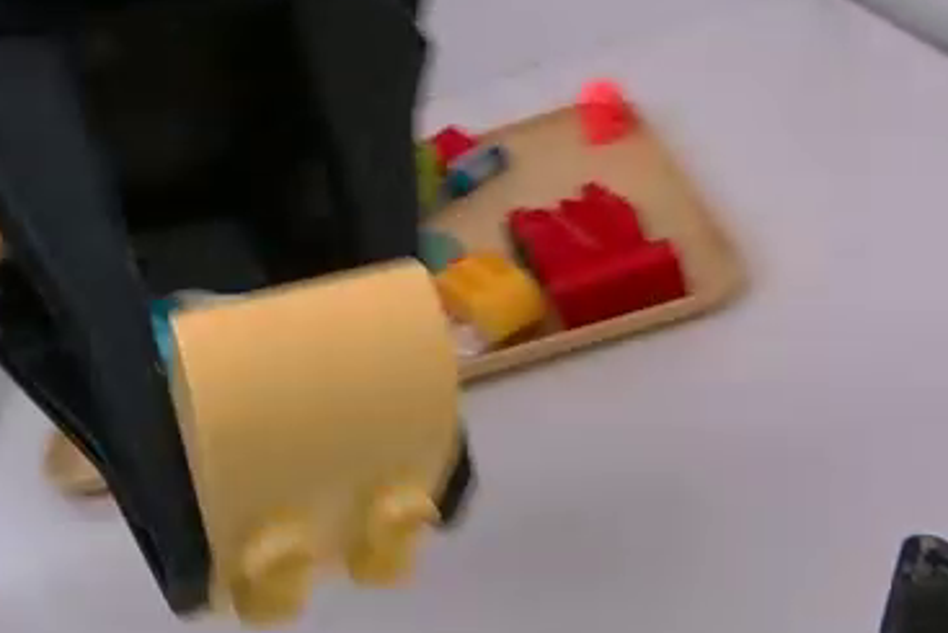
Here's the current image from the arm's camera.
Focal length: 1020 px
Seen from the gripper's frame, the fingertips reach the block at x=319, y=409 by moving 0.013 m left, 0.001 m up and 0.029 m forward.
